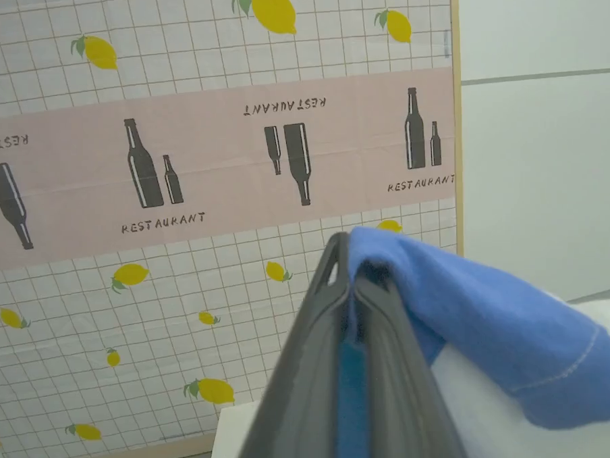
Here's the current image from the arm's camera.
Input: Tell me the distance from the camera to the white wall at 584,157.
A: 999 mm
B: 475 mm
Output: A
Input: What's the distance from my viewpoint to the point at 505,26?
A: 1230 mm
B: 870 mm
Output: B
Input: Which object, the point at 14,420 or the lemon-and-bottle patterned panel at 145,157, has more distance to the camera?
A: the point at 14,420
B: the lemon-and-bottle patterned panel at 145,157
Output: A
